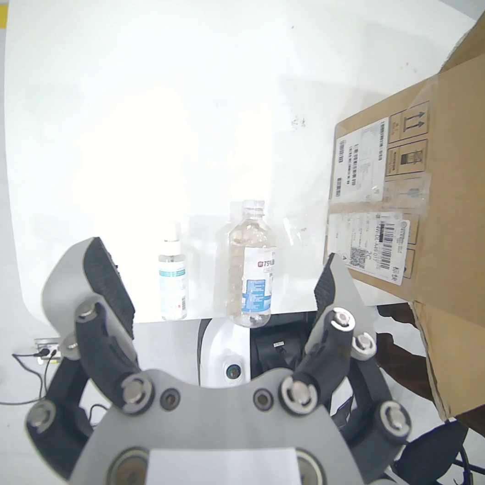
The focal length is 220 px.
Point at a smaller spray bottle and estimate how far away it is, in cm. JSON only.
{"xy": [171, 262], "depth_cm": 29.9}
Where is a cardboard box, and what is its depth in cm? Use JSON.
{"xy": [448, 179], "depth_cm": 19.1}
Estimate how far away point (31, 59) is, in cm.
25.4
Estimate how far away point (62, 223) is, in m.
0.30
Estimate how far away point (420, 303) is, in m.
0.22
